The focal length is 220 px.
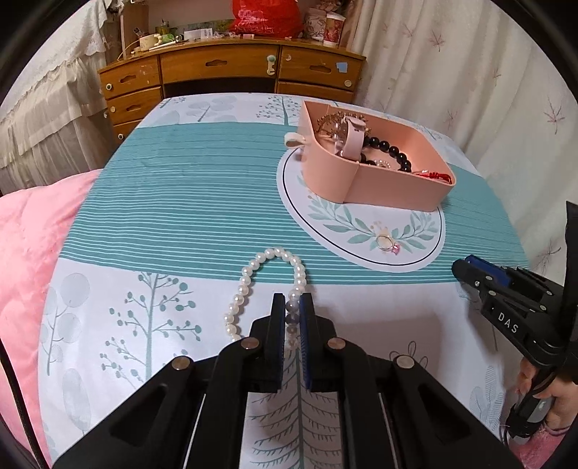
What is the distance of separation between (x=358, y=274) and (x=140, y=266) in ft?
0.570

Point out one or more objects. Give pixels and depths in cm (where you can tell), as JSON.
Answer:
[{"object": "pearl bracelet", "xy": [243, 281]}, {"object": "worktop", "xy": [188, 217], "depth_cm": 17.8}]

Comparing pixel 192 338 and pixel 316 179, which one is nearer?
pixel 192 338

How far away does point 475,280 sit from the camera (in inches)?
5.66

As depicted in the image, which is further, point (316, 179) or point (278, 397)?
point (316, 179)

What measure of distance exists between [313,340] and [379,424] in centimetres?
4.3

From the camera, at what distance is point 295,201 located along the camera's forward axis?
0.201 meters

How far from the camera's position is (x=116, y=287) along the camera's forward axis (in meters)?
0.135

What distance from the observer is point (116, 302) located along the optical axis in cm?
12.9

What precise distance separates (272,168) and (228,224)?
83 millimetres

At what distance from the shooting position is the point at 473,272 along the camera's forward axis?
0.488 ft

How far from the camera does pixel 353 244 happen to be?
182 mm

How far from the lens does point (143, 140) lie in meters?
0.238

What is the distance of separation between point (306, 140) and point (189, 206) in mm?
129

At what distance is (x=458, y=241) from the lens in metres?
0.205

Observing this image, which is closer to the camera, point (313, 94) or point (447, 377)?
point (447, 377)

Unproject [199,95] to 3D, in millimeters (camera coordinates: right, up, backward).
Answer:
(-170, 288, -331)

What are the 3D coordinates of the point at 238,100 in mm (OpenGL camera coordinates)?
(-86, 251, -320)
